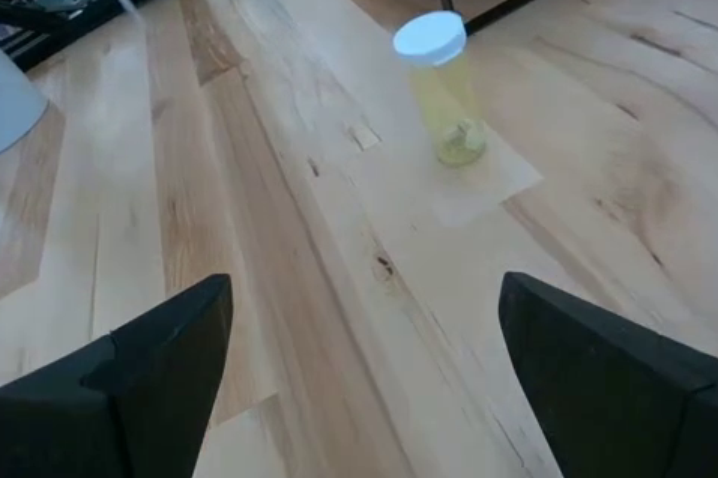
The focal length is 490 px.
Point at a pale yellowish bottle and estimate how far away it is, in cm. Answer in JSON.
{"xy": [431, 36], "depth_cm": 17.9}
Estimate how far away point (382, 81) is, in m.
0.283
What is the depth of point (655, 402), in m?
0.062
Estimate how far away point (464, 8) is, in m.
0.294
